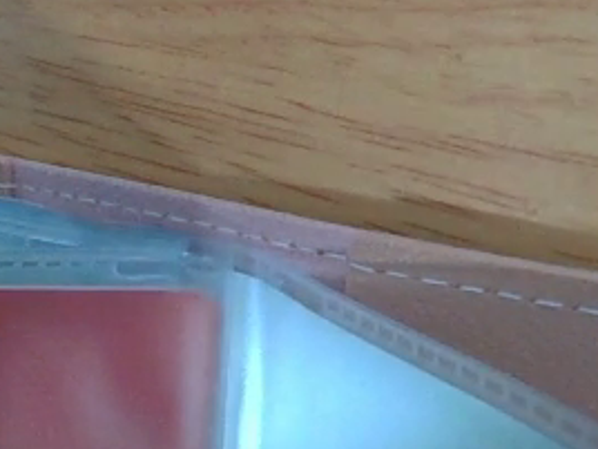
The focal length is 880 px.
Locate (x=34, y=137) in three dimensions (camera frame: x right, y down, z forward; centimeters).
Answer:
(-2.9, -1.0, 9.6)

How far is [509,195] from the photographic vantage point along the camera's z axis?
0.242 feet

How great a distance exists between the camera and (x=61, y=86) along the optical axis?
9.3 cm

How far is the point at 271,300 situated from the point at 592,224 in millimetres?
27

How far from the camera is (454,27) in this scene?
0.242 feet

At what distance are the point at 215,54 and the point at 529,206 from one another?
0.105ft

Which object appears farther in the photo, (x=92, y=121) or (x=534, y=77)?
(x=92, y=121)

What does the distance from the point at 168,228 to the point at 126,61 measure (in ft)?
0.057

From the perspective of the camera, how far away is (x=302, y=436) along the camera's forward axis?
7.7 centimetres

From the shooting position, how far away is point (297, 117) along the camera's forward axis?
0.081 m

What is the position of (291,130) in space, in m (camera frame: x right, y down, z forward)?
(-0.001, -0.008, 0.082)

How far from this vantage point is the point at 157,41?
87 mm

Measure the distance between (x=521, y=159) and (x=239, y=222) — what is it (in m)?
0.026

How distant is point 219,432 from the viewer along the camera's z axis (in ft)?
0.261

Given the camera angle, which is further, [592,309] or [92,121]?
[92,121]

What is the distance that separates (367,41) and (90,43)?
3.0cm

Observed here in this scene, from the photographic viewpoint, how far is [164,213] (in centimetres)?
8.8

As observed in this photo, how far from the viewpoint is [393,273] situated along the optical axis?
0.257 ft

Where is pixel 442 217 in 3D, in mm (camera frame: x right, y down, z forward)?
(12, 0, 76)

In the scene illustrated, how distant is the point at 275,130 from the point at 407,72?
0.53 inches
